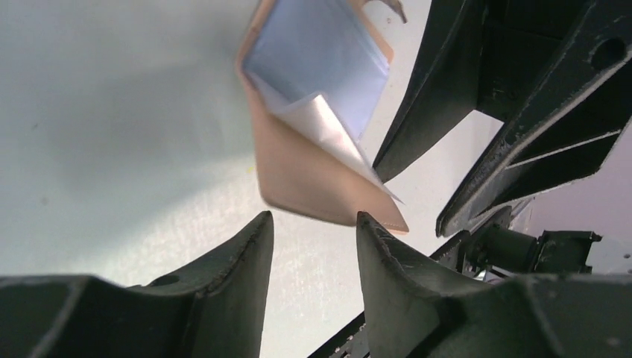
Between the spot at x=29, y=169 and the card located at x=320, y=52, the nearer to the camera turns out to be the spot at x=29, y=169.
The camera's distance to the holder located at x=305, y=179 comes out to 0.135 m.
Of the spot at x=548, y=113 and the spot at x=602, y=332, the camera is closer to the spot at x=602, y=332.
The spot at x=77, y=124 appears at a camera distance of 0.119 m.
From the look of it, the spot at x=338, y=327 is 0.276 m from the camera.
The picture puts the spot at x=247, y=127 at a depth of 0.170 m.
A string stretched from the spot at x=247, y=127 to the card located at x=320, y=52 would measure 0.067 m.
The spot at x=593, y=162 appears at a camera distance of 0.137 m.
